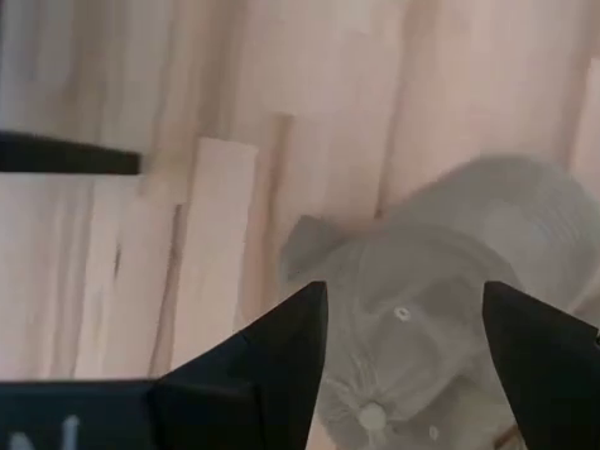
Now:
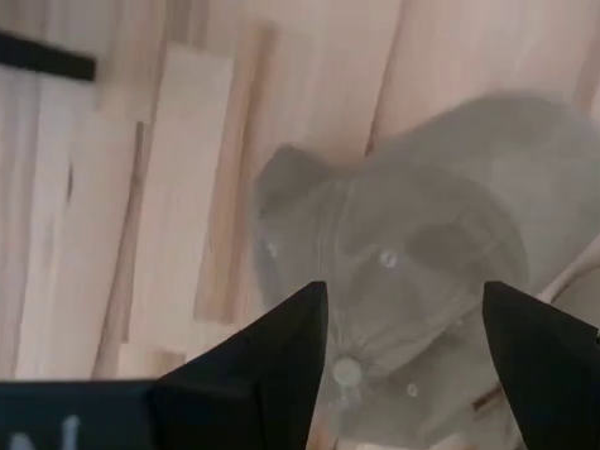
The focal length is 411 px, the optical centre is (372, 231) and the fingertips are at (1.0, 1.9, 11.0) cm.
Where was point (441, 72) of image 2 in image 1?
[436, 142]
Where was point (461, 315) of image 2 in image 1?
[471, 357]
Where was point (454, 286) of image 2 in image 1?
[463, 331]
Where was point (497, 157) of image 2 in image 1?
[489, 213]
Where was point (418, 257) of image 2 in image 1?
[430, 309]
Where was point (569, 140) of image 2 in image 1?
[551, 196]
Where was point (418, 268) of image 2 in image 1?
[431, 319]
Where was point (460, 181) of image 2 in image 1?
[459, 237]
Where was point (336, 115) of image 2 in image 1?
[347, 185]
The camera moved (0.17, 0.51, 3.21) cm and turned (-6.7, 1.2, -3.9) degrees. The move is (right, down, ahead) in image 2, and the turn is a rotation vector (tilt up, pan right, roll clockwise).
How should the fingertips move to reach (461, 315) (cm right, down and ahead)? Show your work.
Same point in image 1: (471, 357)
Lens distortion: small, but the parallax is too slight for a reliable depth
Depth: about 20.1 cm
Right of the camera = (x - centre x) * depth / focal length = (461 - 372) * 20.1 / 411 = 4.4 cm
Down from the camera = (y - centre y) * depth / focal length = (315 - 231) * 20.1 / 411 = 4.1 cm
From the fingertips = (right, down, depth) - fingertips = (4.4, 4.1, 20.1) - (1.0, 1.9, 11.0) = (3.4, 2.2, 9.1) cm
Between the fingers? no
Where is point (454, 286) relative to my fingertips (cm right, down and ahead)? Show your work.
Same point in image 1: (463, 331)
Lens distortion: small
With the camera's turn undone = (463, 331) rotated by (6.7, -1.2, 3.9) degrees = (447, 286)
Disparity in x = 447 - 454 = -7 px, too small to triangulate
Depth: about 19.7 cm
Right of the camera = (x - centre x) * depth / focal length = (454 - 372) * 19.7 / 411 = 3.9 cm
Down from the camera = (y - centre y) * depth / focal length = (286 - 231) * 19.7 / 411 = 2.6 cm
From the fingertips = (right, down, depth) - fingertips = (3.9, 2.6, 19.7) - (1.0, 1.9, 11.0) = (2.9, 0.7, 8.7) cm
Between the fingers? no
